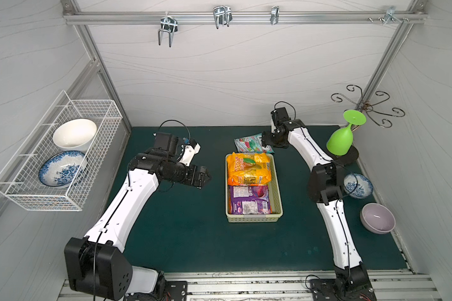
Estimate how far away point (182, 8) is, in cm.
81.8
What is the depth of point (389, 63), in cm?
97.1
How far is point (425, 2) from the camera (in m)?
0.80
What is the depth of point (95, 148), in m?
0.66
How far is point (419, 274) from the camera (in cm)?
83.2
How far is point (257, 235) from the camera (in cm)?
88.9
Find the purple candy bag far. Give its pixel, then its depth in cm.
(243, 199), 89.4 cm
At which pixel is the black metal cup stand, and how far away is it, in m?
(366, 105), 0.872 m
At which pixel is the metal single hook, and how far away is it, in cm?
(275, 16), 80.5 cm
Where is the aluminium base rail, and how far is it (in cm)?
(233, 289), 76.4 cm
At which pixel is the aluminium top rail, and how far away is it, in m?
(70, 16), 0.786 m
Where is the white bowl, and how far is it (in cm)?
(68, 132), 71.4 cm
